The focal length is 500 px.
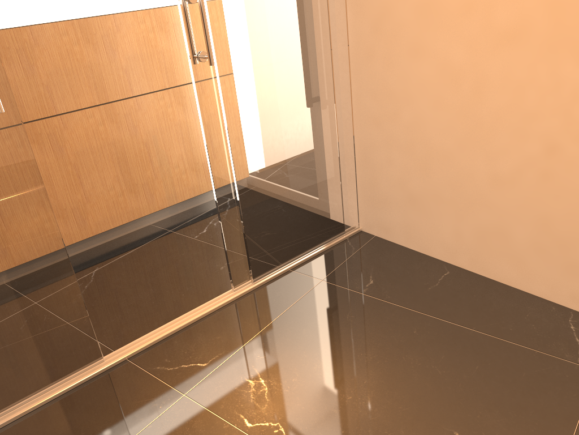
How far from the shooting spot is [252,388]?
6.89 feet

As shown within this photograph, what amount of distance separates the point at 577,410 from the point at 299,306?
4.20 ft

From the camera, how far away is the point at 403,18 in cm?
246

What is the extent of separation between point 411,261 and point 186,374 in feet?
4.57

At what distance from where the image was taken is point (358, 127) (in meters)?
2.96

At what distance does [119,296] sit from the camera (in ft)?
9.41

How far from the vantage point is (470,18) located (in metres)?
2.20

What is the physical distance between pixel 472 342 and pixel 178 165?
7.82 feet

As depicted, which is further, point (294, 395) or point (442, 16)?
point (442, 16)

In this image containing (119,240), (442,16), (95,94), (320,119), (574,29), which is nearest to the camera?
(574,29)

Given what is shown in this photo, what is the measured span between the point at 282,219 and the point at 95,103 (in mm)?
1453

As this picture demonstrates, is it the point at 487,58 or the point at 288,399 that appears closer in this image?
the point at 288,399

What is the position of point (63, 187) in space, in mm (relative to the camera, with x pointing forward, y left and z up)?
(3196, 1440, 189)

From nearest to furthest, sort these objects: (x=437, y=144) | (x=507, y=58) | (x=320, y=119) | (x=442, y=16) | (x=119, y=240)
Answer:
(x=507, y=58) < (x=442, y=16) < (x=437, y=144) < (x=320, y=119) < (x=119, y=240)

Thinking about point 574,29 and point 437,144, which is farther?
point 437,144

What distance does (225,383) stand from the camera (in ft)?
7.03

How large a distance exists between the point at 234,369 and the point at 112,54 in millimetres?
2139

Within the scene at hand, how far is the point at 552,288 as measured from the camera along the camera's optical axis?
7.77 feet

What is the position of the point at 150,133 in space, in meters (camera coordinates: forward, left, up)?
(3.48, 0.96, 0.58)

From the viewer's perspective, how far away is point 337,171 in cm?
299

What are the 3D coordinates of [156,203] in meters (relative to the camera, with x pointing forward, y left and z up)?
(3.65, 0.97, 0.10)

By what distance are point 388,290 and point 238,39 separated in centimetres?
145

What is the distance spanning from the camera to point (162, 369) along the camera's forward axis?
2273mm
